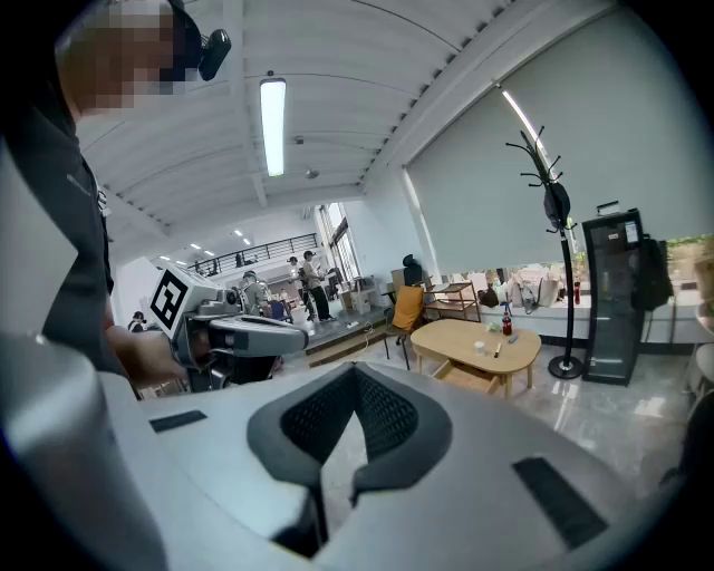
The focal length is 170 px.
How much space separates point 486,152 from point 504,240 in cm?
96.4

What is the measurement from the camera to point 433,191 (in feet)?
6.883

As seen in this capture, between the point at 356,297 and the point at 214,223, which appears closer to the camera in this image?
the point at 214,223

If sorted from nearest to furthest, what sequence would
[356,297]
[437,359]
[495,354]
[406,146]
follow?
[495,354], [437,359], [406,146], [356,297]

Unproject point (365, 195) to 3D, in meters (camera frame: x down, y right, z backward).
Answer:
(-1.808, 0.160, -3.334)

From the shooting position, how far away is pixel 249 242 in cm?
406.3

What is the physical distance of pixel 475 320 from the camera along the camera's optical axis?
70.43 inches

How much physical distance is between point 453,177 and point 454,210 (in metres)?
0.413

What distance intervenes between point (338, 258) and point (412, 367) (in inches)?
156.92

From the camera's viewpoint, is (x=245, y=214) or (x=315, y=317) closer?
(x=245, y=214)

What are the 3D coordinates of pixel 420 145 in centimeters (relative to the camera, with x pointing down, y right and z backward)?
(-189.4, 86.8, -189.6)

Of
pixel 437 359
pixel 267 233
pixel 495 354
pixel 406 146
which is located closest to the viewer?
pixel 495 354

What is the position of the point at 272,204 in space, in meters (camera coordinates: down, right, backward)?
(-1.355, -1.503, -2.647)

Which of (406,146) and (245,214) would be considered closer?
(406,146)

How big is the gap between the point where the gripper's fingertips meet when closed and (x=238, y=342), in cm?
11.3

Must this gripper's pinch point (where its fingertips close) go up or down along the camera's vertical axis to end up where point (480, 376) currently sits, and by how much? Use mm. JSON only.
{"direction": "down", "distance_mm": 512}

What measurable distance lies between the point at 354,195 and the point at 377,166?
828mm

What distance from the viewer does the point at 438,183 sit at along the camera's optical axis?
1967 millimetres

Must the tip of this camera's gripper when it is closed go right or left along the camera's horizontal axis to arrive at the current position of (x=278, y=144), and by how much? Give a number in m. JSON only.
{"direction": "left", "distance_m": 0.772}

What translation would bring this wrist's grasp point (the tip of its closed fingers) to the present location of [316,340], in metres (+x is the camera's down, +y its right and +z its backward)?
(0.967, -0.702, -2.637)

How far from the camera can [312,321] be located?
3.848 meters

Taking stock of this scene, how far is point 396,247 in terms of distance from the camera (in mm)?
2919

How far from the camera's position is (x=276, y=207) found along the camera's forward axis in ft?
8.758

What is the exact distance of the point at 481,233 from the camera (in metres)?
1.668

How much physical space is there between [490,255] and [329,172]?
108.13 inches

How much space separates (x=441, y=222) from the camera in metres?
2.163

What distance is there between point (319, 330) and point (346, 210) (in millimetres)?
3161
